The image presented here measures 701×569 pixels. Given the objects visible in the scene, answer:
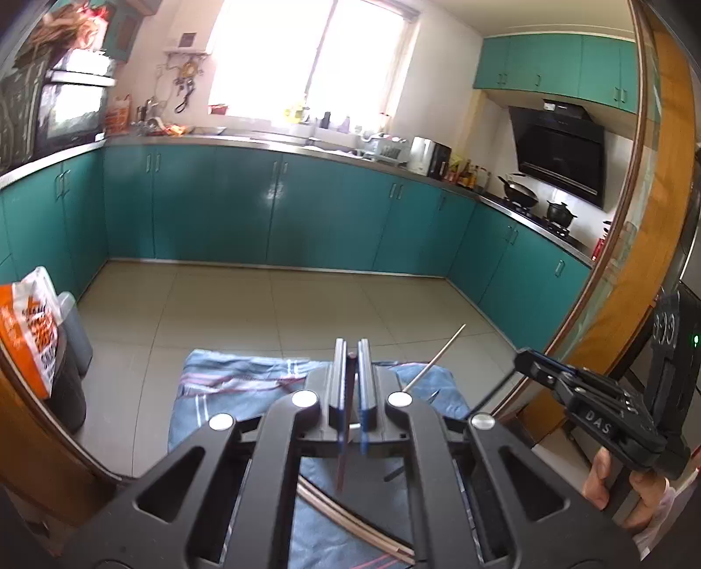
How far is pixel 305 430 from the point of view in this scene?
2.77 inches

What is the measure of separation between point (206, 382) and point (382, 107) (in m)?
2.294

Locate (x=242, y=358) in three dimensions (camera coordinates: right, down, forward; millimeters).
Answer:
(-201, 149, 458)

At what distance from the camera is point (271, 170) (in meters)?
1.374

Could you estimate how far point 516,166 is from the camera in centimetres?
203.8

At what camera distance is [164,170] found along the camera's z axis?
1146mm

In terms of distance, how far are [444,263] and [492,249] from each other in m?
0.468

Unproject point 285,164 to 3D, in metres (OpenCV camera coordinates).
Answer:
(-0.368, -0.639, 1.382)

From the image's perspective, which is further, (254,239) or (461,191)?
(461,191)

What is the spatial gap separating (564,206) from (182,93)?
2.834 meters

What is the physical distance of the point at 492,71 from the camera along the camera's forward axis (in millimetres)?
1639

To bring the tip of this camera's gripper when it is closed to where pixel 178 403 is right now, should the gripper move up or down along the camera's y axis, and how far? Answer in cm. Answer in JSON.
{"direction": "down", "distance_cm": 16.6}

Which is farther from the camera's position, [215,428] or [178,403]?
[178,403]

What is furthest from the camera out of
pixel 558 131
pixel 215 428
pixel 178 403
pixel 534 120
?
pixel 534 120

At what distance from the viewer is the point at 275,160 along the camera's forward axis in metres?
1.352

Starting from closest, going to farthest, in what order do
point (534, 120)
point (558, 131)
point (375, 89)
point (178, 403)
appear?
point (178, 403) → point (558, 131) → point (534, 120) → point (375, 89)

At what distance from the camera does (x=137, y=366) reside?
2.621 ft

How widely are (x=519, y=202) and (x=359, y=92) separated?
61.17 inches

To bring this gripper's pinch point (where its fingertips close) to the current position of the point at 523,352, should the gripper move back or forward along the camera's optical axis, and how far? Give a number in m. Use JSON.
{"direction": "forward", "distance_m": 0.049}

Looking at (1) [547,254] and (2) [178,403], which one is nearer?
(2) [178,403]

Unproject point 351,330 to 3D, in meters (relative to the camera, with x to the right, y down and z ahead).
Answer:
(0.004, 0.274, 1.411)

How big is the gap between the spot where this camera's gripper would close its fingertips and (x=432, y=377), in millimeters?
457

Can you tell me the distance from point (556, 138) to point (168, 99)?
9.412ft

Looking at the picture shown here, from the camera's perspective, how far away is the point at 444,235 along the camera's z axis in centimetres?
201.6

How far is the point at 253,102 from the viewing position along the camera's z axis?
1558mm

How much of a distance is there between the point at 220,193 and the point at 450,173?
6.125 ft

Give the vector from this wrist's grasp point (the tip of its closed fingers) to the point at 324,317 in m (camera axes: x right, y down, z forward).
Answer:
(-0.141, 0.175, 1.324)
